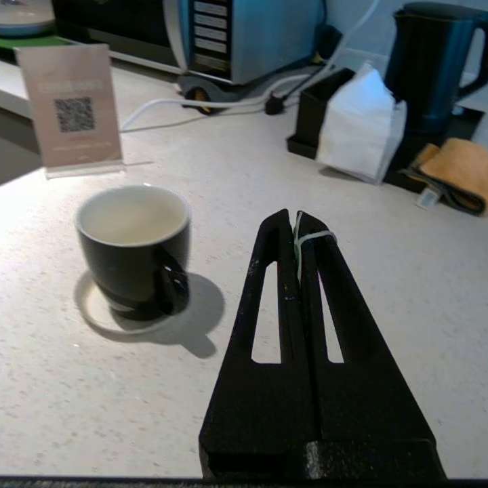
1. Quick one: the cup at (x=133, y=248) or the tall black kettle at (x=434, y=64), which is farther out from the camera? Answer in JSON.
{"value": "tall black kettle"}
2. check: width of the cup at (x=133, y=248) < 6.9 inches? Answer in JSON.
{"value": true}
